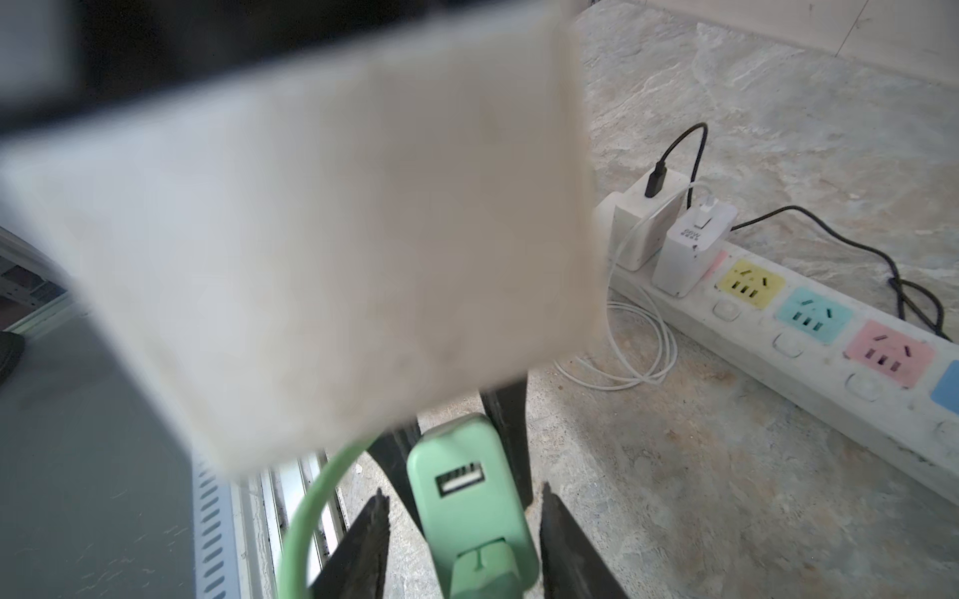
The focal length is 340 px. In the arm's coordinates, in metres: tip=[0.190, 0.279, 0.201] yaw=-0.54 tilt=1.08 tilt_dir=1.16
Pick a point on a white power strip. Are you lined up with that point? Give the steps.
White power strip: at (809, 383)
Spot straight below the gripper: (457, 515)
Offset right in the image ≈ 0.205 m
Offset up in the image ≈ 0.081 m
Image right, in the arm's axes = (cos(yaw), sin(yaw)) = (cos(-0.54), sin(-0.54)) = (0.858, -0.514)
Image up, in the arm's axes = (-sin(yaw), cos(yaw)) = (0.514, 0.858)
Move = offset right × image right + offset up × image up = 0.205 × (0.858, -0.514) + 0.081 × (0.514, 0.858) = (0.218, -0.036) m
Target = tip + move = (0.190, 0.279) + (0.218, -0.036) = (0.408, 0.243) m
Length of the move = √(0.218² + (-0.036)²) = 0.221 m
Lined up (within 0.02 m)? 0.221 ≥ 0.02, so no
